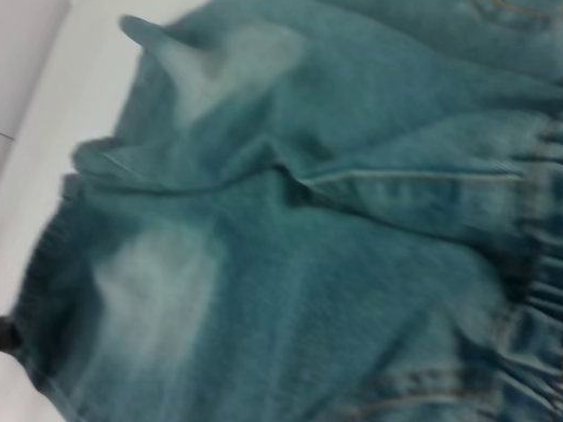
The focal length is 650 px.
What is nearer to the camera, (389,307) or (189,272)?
(389,307)

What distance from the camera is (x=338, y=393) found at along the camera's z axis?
267 millimetres

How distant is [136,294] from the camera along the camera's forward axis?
1.464ft

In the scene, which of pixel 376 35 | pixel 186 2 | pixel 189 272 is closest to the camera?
pixel 376 35

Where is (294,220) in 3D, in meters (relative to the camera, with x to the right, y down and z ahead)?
(0.006, 0.005, 0.327)

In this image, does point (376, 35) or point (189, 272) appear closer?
point (376, 35)

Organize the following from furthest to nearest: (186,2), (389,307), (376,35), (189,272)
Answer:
(186,2)
(189,272)
(376,35)
(389,307)

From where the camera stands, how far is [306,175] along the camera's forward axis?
316 mm

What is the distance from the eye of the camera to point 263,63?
16.05 inches

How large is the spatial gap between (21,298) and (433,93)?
0.39 metres

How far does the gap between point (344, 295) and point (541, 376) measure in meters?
0.09

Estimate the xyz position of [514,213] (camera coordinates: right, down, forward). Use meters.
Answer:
(0.079, 0.001, 0.221)

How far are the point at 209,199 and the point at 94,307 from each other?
0.15 meters

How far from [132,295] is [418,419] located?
0.863ft

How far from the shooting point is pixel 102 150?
1.722 ft

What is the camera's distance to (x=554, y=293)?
0.21m

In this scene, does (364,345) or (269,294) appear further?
(269,294)

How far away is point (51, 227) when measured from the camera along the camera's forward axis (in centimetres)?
55.1

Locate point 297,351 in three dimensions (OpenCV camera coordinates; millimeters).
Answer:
(7, 63, 295)

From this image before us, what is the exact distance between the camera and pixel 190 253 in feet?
1.33

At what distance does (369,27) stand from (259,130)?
0.278 ft

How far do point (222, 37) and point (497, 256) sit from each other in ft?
1.03

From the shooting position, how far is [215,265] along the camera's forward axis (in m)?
0.38
